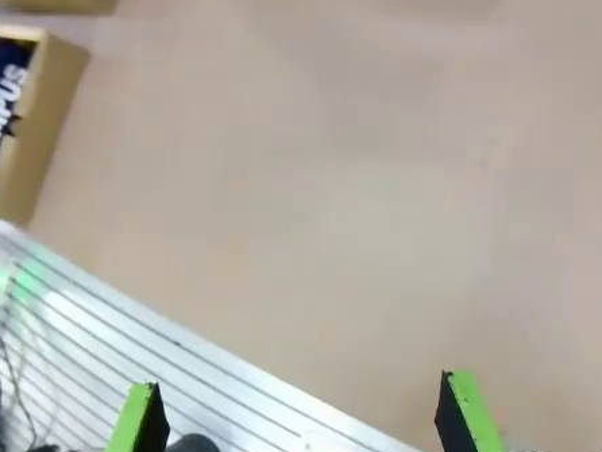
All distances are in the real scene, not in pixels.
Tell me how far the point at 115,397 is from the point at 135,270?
0.289 meters

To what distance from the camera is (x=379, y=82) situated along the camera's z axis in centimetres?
46.1

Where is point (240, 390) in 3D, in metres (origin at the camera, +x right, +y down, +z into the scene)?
(-0.079, 0.220, 0.629)

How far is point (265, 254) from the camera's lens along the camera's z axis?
0.482 meters

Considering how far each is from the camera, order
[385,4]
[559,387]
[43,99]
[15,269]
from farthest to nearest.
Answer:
[15,269] > [43,99] > [385,4] > [559,387]

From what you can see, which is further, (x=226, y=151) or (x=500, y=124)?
(x=226, y=151)

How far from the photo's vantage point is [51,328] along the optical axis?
742mm

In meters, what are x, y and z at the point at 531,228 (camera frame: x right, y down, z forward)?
(0.206, 0.000, 0.408)

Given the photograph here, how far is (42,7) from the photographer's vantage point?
573 millimetres

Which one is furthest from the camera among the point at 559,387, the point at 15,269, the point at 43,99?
the point at 15,269

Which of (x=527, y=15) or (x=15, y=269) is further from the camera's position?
(x=15, y=269)

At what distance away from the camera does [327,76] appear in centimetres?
47.8

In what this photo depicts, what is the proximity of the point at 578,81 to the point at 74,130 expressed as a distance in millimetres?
574

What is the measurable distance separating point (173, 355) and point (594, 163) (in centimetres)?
58.0

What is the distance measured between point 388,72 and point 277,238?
196 mm

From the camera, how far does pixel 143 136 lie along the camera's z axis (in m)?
0.538

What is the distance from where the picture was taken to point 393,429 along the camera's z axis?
0.429 metres

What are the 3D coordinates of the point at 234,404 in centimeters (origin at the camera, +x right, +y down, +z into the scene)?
(-8.9, 24.0, 62.9)

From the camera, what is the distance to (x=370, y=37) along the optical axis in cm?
46.8

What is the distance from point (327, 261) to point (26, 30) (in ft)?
1.523

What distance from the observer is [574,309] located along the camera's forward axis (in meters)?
0.389

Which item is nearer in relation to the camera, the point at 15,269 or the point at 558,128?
the point at 558,128

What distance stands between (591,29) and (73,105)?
60.7 centimetres
